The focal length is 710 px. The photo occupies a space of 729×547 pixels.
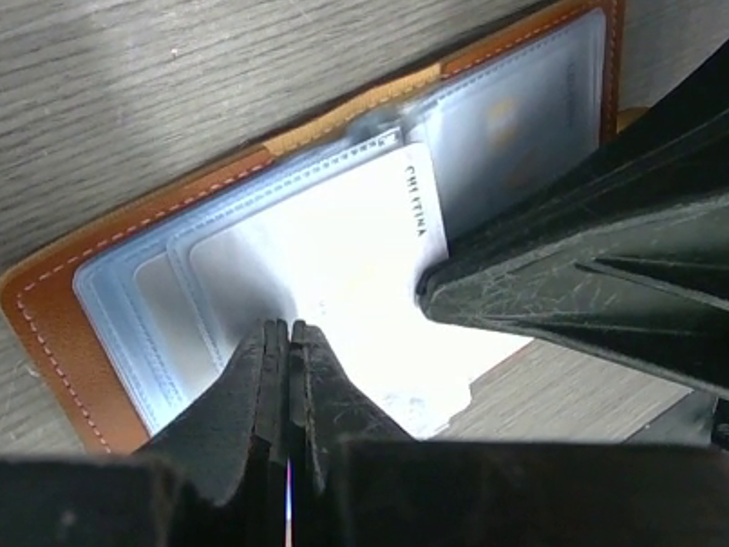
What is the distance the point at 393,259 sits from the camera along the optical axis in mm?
160

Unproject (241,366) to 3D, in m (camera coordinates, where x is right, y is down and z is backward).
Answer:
(-0.019, 0.015, -0.111)

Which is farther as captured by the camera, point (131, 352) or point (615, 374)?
point (615, 374)

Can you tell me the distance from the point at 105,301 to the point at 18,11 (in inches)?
2.08

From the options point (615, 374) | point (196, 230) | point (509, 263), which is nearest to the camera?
point (196, 230)

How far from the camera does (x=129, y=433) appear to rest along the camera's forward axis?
14.7 centimetres

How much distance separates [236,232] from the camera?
0.14 m

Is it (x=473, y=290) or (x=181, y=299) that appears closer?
(x=181, y=299)

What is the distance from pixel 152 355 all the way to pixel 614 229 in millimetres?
97

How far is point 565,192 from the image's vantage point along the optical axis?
159mm

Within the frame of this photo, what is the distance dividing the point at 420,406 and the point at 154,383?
2.92 inches

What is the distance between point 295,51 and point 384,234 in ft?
0.14

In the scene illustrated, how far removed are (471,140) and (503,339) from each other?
0.06 m

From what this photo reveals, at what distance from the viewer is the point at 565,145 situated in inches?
7.20

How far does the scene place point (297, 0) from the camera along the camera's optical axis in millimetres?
130

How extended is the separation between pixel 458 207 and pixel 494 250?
0.02 meters

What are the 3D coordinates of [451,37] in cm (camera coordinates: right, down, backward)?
(1.9, -5.2, -15.6)

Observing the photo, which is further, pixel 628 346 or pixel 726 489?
pixel 628 346

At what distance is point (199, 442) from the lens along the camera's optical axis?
0.267 ft

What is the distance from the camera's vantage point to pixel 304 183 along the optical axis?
142mm

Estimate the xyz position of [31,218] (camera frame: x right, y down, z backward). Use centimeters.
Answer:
(-5.8, -1.0, -11.8)

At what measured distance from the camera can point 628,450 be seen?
36mm

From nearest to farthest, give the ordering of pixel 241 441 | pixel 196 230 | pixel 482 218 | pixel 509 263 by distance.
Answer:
pixel 241 441 < pixel 196 230 < pixel 509 263 < pixel 482 218
